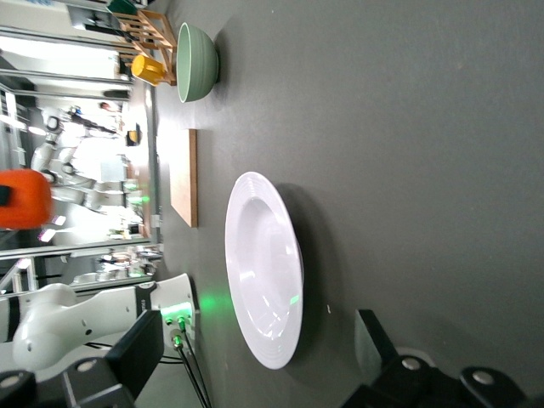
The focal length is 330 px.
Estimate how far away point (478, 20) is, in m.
0.168
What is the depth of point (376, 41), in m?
0.234
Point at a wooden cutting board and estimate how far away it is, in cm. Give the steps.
Pixel: (184, 195)
Edges: (182, 133), (183, 218)
Size in the image = sqrt((183 - 182)**2 + (218 - 133)**2) = 85 px
Physical size ~ 22.5 cm
Depth = focal length * physical size / size in the image = 330 * 22.5 / 85 = 87.4 cm
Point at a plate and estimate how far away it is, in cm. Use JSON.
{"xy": [263, 257], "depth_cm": 40.9}
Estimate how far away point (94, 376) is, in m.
0.102
